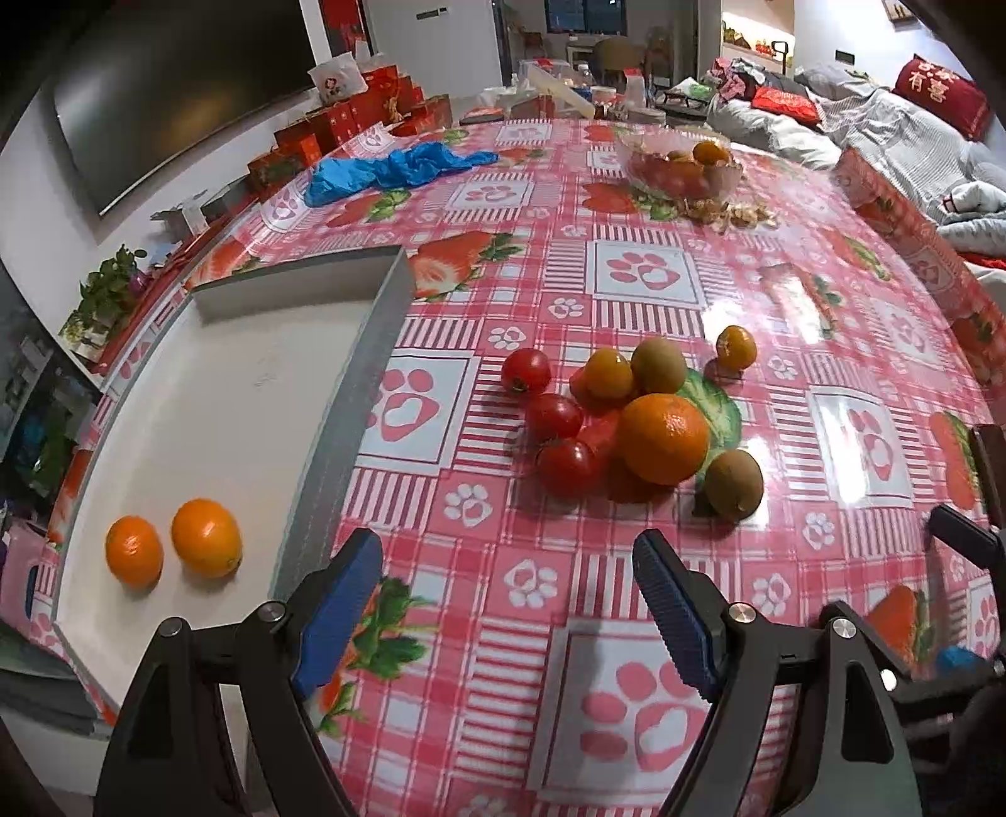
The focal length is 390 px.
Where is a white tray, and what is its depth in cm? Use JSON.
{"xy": [228, 412], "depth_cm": 19.5}
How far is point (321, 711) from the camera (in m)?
0.111
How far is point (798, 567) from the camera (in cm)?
12.2
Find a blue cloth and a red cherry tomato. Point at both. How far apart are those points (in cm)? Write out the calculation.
Blue cloth: pixel (417, 166), depth ≈ 35.6 cm
Red cherry tomato: pixel (525, 372), depth ≈ 16.7 cm
Difference in the image plane ≈ 29.4 cm
Depth difference = 35.6 − 16.7 = 18.9 cm
Distance = √(difference in the image plane² + depth difference²) = √(29.4² + 18.9²) = 35.0 cm
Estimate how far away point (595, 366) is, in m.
0.166
